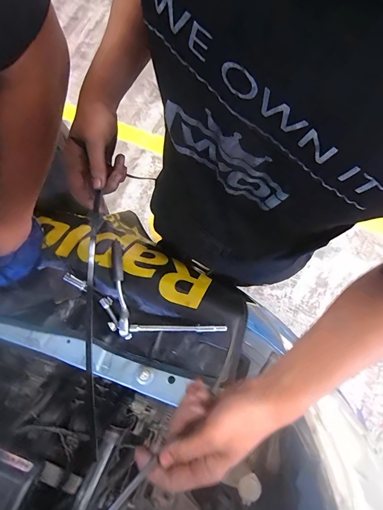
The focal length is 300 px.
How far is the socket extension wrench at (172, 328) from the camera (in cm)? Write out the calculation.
Edges: (129, 328), (227, 329)
Real size across the line of sight ~ 20.5 cm
Size in the image = sqrt((227 - 129)**2 + (329 - 328)**2) = 98 px
Distance = focal length * real size / size in the image = 300 * 20.5 / 98 = 62.8 cm
